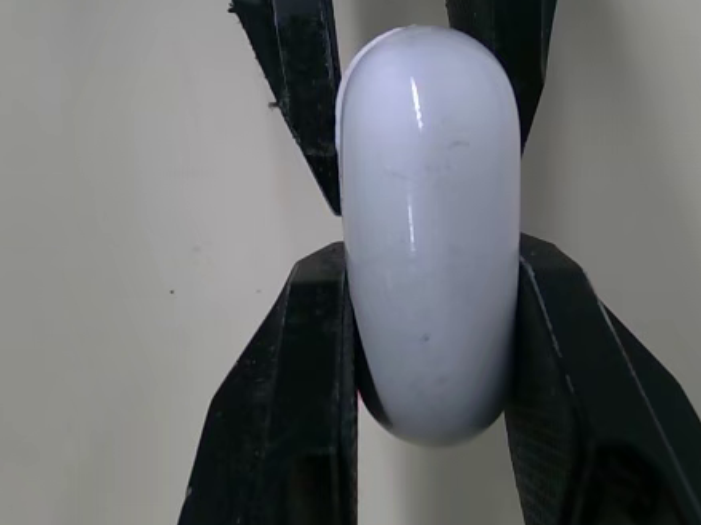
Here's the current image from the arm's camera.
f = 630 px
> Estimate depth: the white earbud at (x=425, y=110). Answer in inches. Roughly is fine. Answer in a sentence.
The camera sees the white earbud at (x=425, y=110) at a depth of 3 inches.
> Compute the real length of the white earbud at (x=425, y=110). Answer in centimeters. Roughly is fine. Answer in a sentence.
The estimate for the length of the white earbud at (x=425, y=110) is 5 centimeters.
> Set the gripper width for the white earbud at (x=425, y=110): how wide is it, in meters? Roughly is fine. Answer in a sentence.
Width-wise, the white earbud at (x=425, y=110) comes in at 0.02 meters.
